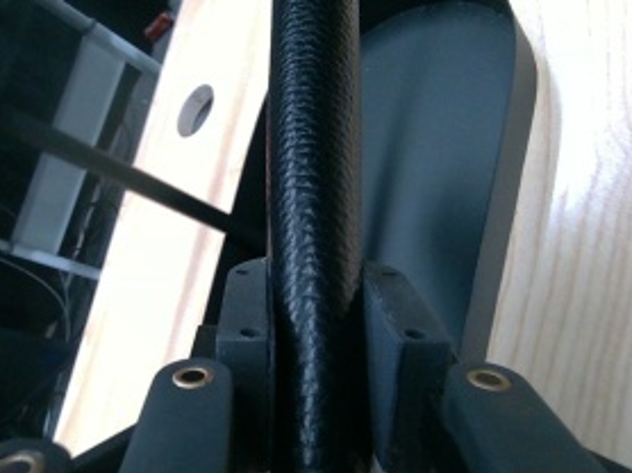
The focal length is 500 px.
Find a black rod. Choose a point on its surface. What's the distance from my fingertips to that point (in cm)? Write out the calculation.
Where the fingertips would meet: pixel (306, 306), depth ~ 11.4 cm
Black rod: pixel (312, 228), depth ~ 9.7 cm
Forward = object depth - fingertip depth = 9.7 - 11.4 = -1.7 cm
Right of the fingertips ~ 0.0 cm
Down from the fingertips ~ -1.6 cm
Total distance = sqrt(forward**2 + right**2 + down**2) = sqrt((-1.7)**2 + 0.0**2 + (-1.6)**2) = 2.3 cm
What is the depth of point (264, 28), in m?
0.388
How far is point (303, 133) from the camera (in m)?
0.108
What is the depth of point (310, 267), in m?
0.095
